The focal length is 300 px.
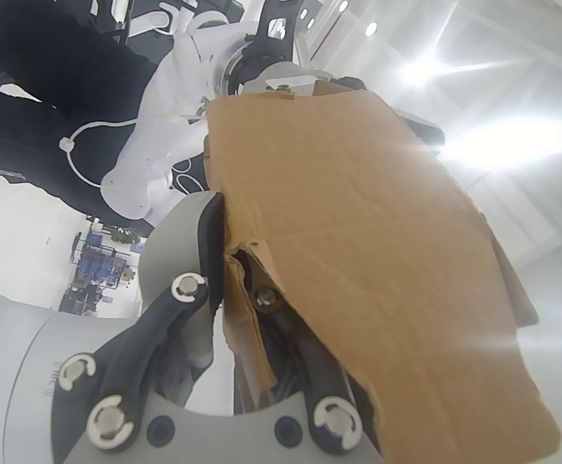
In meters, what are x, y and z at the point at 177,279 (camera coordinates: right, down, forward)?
(-0.031, 0.014, 0.087)

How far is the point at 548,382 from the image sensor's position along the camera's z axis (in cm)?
300.6

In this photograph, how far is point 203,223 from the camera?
0.339 feet

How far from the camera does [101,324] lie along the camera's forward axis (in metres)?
0.394

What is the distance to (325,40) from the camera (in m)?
6.794

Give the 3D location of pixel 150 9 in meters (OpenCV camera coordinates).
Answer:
(-1.251, -2.186, 2.652)

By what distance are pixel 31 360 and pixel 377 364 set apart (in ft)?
1.345

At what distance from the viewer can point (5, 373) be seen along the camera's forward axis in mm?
289

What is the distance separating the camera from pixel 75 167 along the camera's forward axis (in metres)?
0.573

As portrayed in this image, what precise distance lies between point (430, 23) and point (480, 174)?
111.20 inches

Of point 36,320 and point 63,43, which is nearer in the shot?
point 36,320

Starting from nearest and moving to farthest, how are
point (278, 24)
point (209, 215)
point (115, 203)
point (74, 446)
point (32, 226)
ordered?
1. point (74, 446)
2. point (209, 215)
3. point (278, 24)
4. point (115, 203)
5. point (32, 226)

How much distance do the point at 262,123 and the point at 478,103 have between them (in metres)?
5.583

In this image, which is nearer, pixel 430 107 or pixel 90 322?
pixel 90 322

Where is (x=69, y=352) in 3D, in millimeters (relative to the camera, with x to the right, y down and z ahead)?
(-259, 151, 333)

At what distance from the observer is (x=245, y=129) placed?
0.382 ft

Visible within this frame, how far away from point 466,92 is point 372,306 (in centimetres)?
576.2

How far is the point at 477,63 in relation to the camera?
15.263 feet

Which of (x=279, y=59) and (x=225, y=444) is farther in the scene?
(x=279, y=59)

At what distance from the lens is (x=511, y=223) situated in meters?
4.282

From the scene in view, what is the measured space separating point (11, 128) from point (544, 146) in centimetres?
523.4

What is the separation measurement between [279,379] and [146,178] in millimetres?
482

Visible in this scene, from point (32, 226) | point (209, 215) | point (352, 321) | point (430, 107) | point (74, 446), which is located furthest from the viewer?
point (430, 107)
